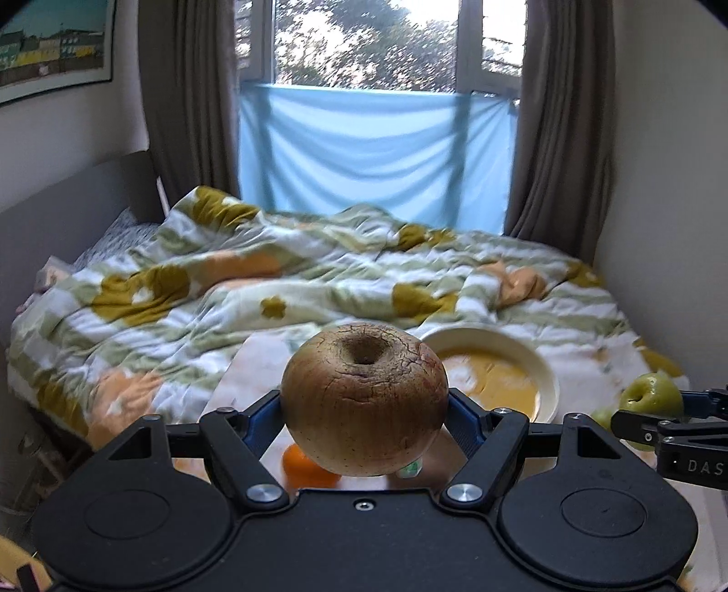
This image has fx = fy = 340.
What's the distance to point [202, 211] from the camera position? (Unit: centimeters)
104.3 centimeters, roughly.
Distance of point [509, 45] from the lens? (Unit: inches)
The depth is 41.9 inches.
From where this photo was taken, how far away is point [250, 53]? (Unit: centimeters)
Roughly 117.7 centimeters.
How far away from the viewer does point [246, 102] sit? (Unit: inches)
The depth is 51.7 inches.
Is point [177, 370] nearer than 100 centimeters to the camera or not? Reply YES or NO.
YES
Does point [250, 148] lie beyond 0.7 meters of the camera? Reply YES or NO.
YES
